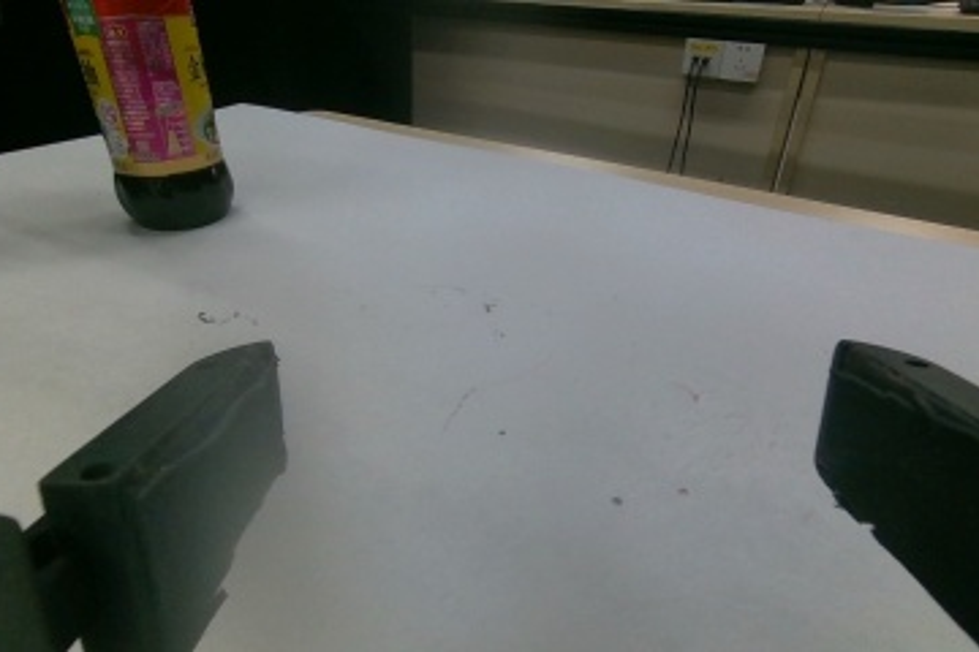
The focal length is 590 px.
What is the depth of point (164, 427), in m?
0.066
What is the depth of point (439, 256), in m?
0.330
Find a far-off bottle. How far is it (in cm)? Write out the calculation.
Pixel: (153, 101)
Endpoints: (99, 121), (210, 96)
Size in pixels = sqrt((210 - 99)**2 + (121 - 96)**2) = 114 px
Real size ~ 6.0 cm
Depth = focal length * real size / size in pixels = 590 * 6.0 / 114 = 31.1 cm
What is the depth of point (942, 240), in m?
0.367
